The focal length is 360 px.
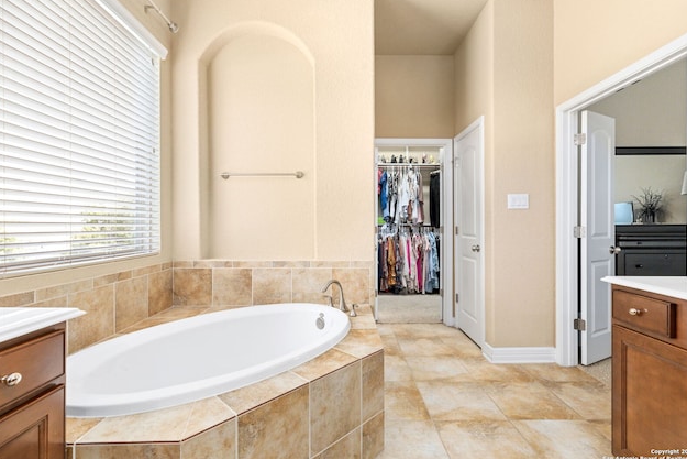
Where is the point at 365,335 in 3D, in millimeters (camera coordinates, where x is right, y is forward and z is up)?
(105, 1730, -505)

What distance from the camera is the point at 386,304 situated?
442 cm

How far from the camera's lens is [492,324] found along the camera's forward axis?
266 cm

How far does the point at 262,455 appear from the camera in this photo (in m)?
1.09

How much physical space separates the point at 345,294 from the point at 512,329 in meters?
1.28

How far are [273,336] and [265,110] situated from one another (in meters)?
1.51

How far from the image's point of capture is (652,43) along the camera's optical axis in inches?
69.1

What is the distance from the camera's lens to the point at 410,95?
3522 millimetres

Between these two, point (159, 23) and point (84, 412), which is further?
point (159, 23)

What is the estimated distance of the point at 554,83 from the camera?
2.57 metres

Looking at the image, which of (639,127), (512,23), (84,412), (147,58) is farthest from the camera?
(639,127)

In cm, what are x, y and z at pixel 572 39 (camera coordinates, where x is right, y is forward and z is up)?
(152, 238, 126)

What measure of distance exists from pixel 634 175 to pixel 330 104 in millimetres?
2880

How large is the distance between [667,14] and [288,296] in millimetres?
2496

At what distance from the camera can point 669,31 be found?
5.45 feet

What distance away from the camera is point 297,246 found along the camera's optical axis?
2535mm

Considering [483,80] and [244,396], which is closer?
[244,396]

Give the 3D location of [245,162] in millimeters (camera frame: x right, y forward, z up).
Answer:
(-684, 2520, 468)

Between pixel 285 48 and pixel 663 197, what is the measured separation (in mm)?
3493

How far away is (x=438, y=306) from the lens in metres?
4.31

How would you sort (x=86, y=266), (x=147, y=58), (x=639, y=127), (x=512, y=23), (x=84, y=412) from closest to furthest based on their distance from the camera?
(x=84, y=412)
(x=86, y=266)
(x=147, y=58)
(x=512, y=23)
(x=639, y=127)

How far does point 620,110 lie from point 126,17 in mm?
3810
